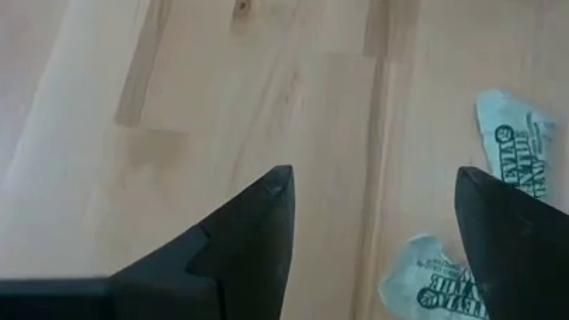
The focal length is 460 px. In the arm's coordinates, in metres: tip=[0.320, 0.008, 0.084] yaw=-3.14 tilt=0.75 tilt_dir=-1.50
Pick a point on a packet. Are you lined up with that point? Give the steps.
Packet: at (517, 128)
Going straight down, the gripper lands at: (375, 231)
Error right in the picture ≈ 0.060 m
Error up in the picture ≈ 0.039 m
Picture right, in the arm's axes = (cos(yaw), sin(yaw)) = (cos(-3.14), sin(-3.14)) = (-1.000, -0.002)
Picture up, in the arm's axes = (-sin(yaw), cos(yaw)) = (0.002, -1.000)
Move = error right × picture right + error up × picture up = 0.060 × (-1.000, -0.002) + 0.039 × (0.002, -1.000) = (-0.060, -0.039) m
Goal = tip + move = (0.320, 0.008) + (-0.060, -0.039) = (0.260, -0.031) m
Length of the move = √((-0.060)² + (-0.039)²) = 0.072 m
Lined up (within 0.02 m)? 0.072 ≥ 0.02, so no
